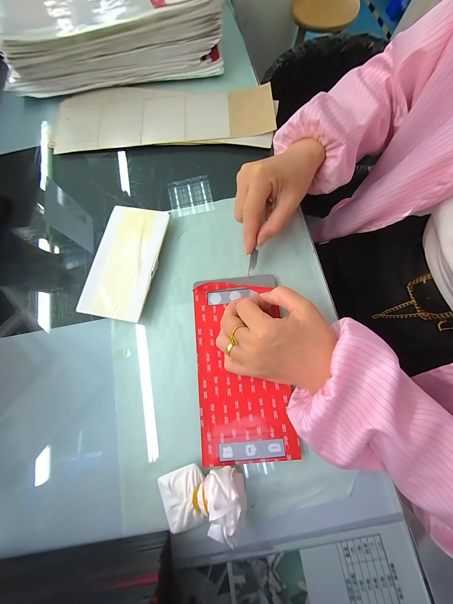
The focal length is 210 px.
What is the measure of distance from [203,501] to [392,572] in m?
0.184

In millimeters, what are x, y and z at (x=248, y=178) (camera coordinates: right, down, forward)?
(23, -130, 217)

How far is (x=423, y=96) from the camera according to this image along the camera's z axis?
0.219 meters

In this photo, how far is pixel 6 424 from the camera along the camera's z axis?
0.337m

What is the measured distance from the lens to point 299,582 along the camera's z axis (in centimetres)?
18.9

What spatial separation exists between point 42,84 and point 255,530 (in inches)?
25.80

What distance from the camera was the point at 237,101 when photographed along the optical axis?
1.069 feet

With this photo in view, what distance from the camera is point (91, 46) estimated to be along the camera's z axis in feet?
0.954

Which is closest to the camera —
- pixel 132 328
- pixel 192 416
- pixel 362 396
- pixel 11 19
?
pixel 362 396

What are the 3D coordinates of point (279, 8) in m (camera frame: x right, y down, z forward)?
(0.237, -1.316, 0.929)

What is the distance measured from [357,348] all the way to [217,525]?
0.622 ft

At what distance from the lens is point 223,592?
0.192 metres

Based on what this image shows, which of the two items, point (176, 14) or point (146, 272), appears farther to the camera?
point (176, 14)

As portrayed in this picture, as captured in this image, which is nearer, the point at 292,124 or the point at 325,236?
the point at 292,124

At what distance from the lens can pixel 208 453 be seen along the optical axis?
0.698 ft

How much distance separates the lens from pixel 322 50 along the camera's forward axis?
2.174 ft

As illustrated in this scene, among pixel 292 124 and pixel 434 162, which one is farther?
pixel 292 124

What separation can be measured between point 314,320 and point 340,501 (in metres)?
0.183

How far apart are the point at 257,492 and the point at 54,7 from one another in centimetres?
69.2

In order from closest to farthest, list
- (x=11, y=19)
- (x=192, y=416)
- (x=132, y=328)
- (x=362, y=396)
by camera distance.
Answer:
(x=362, y=396) < (x=192, y=416) < (x=132, y=328) < (x=11, y=19)

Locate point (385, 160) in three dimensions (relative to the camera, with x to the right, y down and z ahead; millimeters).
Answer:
(227, -201, 294)

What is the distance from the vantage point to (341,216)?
31.9 centimetres

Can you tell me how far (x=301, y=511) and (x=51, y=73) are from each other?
25.76 inches
